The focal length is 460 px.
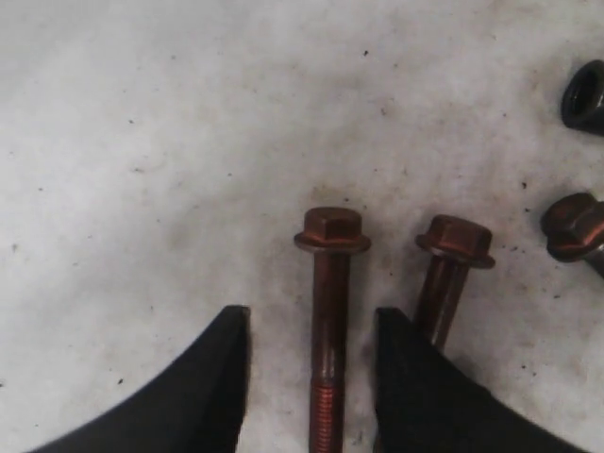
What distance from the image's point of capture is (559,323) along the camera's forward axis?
5.27 inches

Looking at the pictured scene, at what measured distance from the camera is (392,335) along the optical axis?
9.7cm

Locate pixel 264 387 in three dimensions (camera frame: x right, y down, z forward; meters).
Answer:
(-0.011, 0.053, 0.136)

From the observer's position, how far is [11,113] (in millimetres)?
126

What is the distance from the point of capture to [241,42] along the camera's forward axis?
12.5cm

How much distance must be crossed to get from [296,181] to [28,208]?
0.074 m

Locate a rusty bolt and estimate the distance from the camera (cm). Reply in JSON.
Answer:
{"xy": [330, 284], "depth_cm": 12.2}

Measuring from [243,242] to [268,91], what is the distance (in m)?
0.042

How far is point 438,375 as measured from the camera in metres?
0.082

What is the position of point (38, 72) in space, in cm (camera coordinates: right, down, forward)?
(-7.0, -3.6, 12.5)

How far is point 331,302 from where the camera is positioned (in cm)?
12.3

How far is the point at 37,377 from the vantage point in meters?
0.135

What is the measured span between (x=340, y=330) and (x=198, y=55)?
83mm

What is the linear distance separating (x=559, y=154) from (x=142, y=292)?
0.399ft

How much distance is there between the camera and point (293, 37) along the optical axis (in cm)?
12.5
